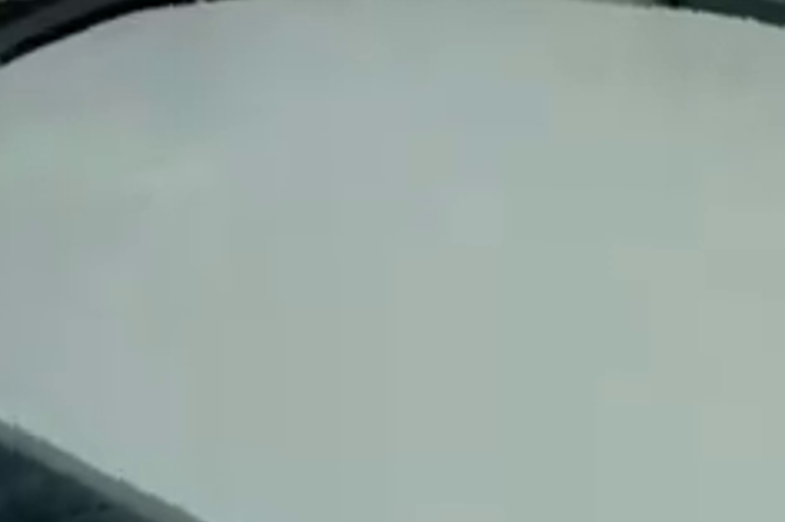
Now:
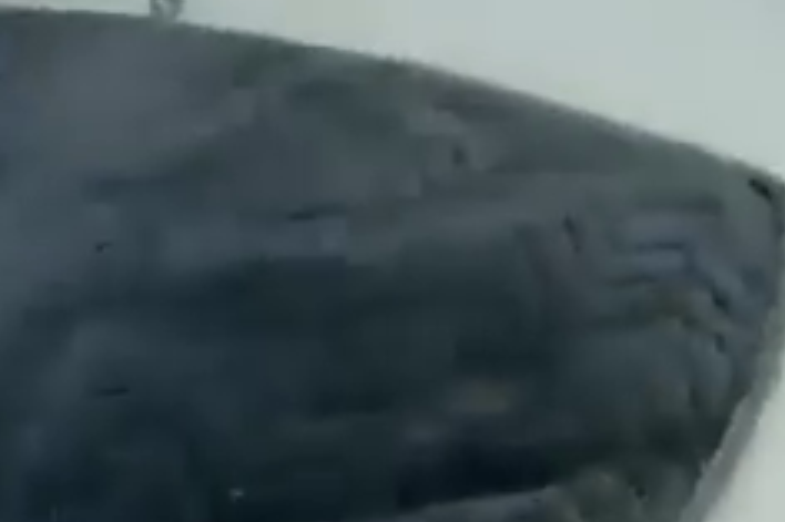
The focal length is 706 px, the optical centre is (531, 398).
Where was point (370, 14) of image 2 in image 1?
[57, 318]
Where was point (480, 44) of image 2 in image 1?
[163, 371]
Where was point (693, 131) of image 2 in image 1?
out of view
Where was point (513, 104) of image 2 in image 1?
out of view
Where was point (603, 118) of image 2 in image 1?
out of view
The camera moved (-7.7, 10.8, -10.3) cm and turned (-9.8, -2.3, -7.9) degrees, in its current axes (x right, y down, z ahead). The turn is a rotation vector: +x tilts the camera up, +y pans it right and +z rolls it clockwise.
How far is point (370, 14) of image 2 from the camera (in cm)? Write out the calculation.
Same point in image 1: (57, 318)
Lens distortion: too large to triangulate
Depth ≈ 31.8 cm
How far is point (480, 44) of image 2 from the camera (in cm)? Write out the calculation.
Same point in image 1: (163, 371)
Lens distortion: too large to triangulate
Depth ≈ 29.7 cm
